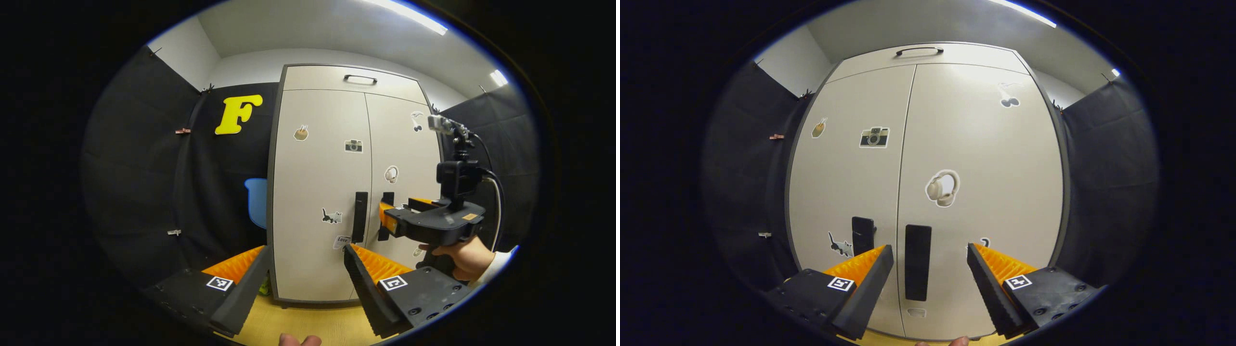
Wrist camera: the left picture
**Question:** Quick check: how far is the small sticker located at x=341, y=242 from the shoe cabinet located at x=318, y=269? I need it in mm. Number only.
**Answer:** 120

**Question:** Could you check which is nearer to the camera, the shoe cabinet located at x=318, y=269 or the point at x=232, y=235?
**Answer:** shoe cabinet located at x=318, y=269

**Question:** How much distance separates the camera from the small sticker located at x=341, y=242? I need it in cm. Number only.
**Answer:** 36.6

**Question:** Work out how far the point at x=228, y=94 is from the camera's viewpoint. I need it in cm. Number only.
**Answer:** 81.5

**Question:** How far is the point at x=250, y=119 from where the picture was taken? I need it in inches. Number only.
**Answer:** 31.6

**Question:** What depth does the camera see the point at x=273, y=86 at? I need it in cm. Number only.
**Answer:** 82.9

